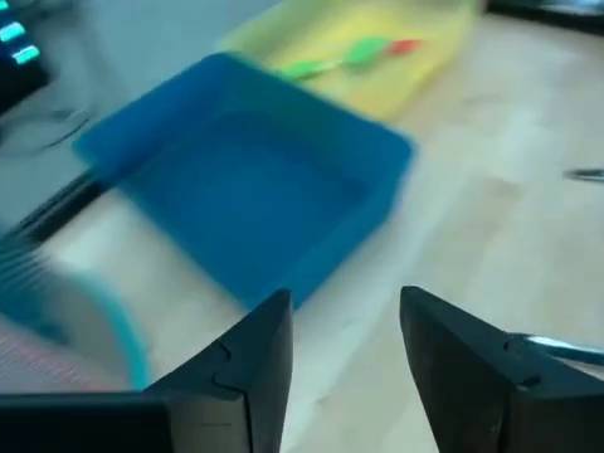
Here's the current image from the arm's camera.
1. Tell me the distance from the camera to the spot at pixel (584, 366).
Roughly 267 mm.
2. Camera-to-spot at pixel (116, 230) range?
Somewhere near 391 mm.
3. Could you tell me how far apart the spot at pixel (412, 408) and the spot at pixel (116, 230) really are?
The distance is about 303 mm.
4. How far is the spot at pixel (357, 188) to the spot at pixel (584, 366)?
Approximately 222 mm.
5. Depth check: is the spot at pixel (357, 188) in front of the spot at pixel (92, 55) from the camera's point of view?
yes
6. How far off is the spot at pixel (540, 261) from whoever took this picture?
Close to 319 mm.
